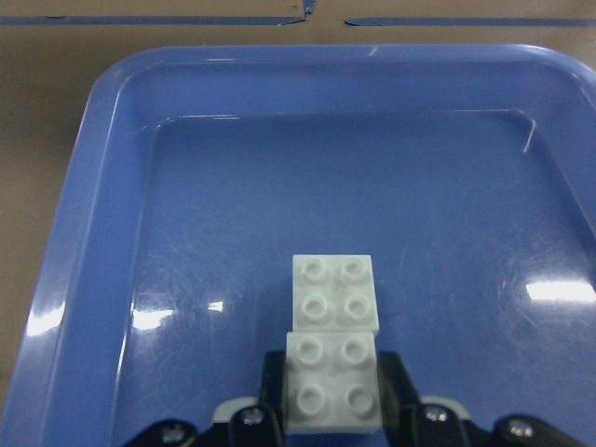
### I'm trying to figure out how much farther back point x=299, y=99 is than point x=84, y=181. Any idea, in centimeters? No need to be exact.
About 6 centimetres

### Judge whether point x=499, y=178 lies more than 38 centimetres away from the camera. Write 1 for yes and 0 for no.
0

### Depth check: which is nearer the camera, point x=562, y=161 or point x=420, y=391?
Point x=420, y=391

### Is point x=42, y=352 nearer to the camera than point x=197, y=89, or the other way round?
Point x=42, y=352

